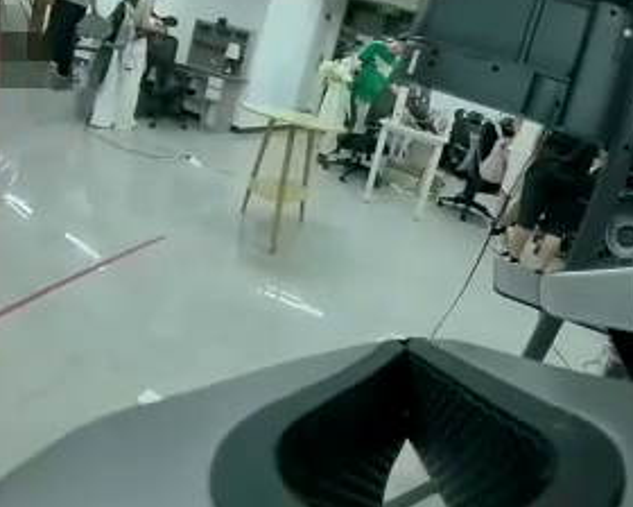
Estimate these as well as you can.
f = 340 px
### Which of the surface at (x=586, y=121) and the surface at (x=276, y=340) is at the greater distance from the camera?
surface at (x=276, y=340)

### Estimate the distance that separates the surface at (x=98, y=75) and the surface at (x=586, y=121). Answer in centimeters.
385

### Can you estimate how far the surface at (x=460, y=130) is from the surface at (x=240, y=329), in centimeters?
328

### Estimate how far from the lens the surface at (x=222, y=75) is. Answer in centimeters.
367

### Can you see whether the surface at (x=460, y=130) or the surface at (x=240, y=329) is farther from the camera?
surface at (x=460, y=130)

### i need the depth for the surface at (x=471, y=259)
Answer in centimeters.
241

